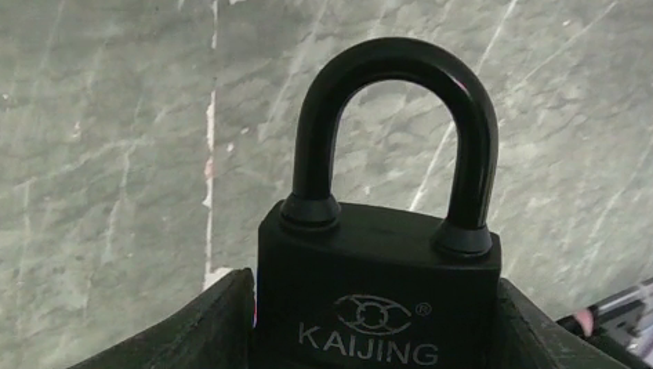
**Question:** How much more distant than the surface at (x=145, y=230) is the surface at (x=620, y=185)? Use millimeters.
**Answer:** Behind the surface at (x=145, y=230), at a greater camera distance, sits the surface at (x=620, y=185), by 204 millimeters.

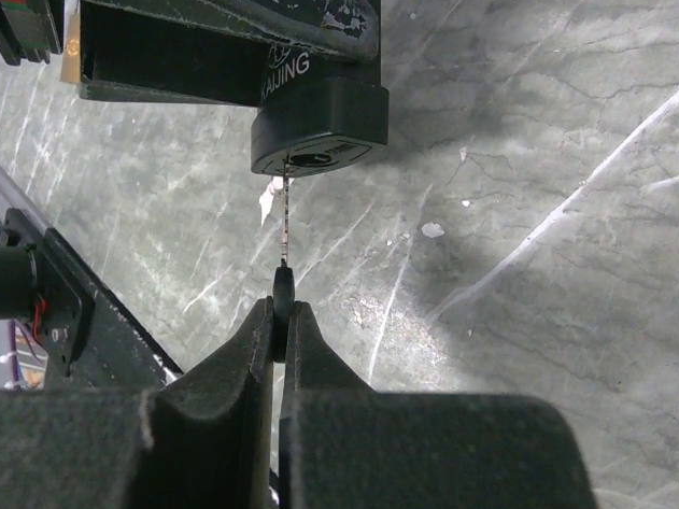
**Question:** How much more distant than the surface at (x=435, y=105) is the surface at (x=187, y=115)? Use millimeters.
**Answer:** Behind the surface at (x=435, y=105), at a greater camera distance, sits the surface at (x=187, y=115), by 95 millimeters.

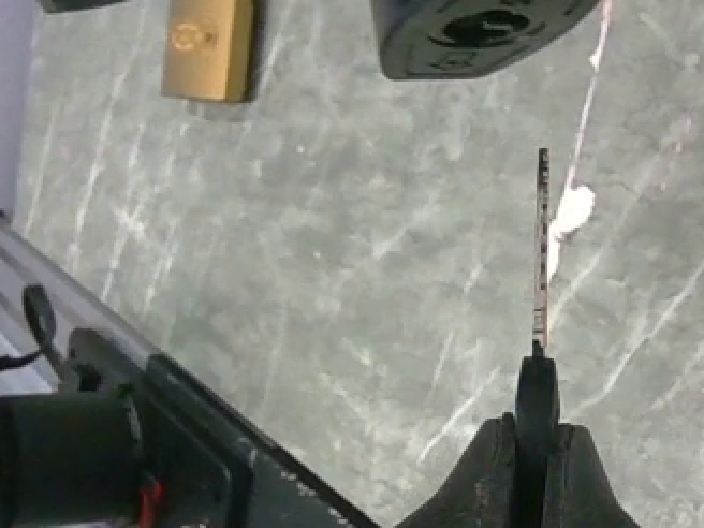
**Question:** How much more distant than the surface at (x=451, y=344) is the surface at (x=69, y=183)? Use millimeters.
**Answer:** Behind the surface at (x=451, y=344), at a greater camera distance, sits the surface at (x=69, y=183), by 307 millimeters.

